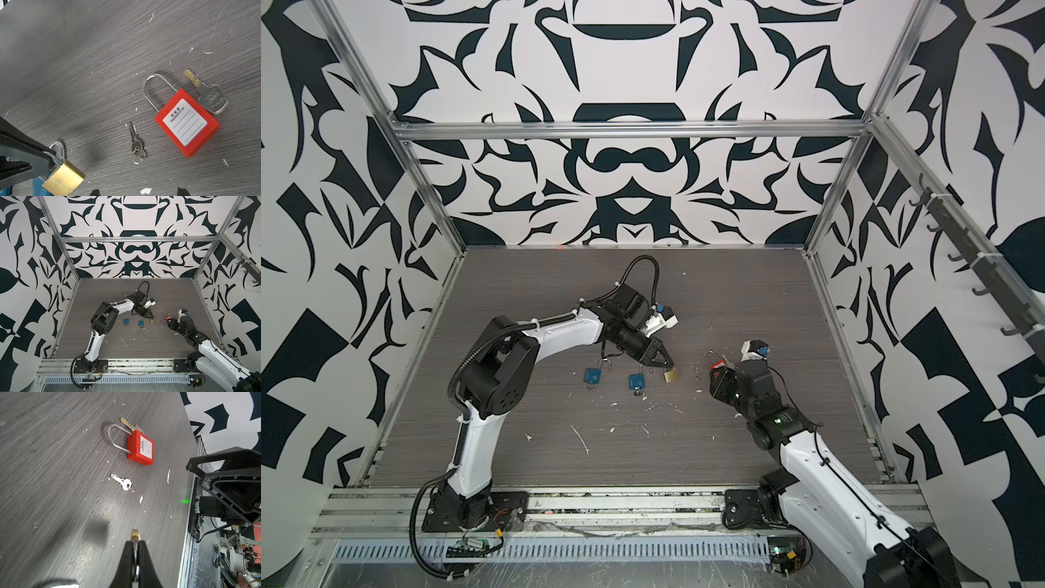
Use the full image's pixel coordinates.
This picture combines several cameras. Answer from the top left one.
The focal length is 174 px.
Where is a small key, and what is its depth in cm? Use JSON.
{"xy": [134, 142], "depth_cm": 19.4}
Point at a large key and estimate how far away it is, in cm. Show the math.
Location: (211, 98)
Opposite edges: (183, 72), (224, 108)
Span in the image = sqrt((224 - 183)^2 + (108 - 72)^2) = 55 px
True span ≈ 5.3 cm
Depth = focal length * true span / span in the image = 174 * 5.3 / 55 = 16.8 cm
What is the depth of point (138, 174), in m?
0.185
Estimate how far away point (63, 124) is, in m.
0.263
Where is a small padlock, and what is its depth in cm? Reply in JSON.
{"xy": [63, 180], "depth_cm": 17.9}
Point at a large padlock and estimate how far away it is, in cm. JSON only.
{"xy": [187, 124], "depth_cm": 15.2}
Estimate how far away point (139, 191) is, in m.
0.181
